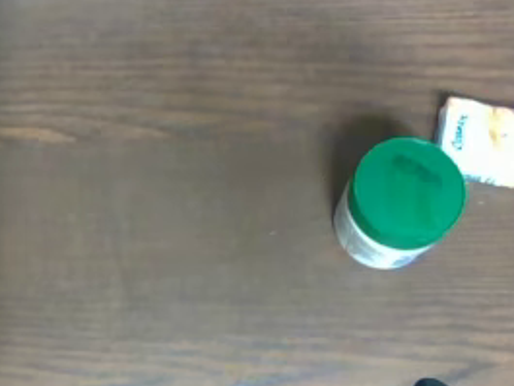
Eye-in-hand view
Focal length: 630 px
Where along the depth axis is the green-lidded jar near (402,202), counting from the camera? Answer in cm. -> The camera is 37.1 centimetres from the green-lidded jar near (402,202).
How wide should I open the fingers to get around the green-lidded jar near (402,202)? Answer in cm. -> Maybe 6.2 centimetres.
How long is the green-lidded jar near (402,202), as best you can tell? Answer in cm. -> It measures roughly 8.9 centimetres.
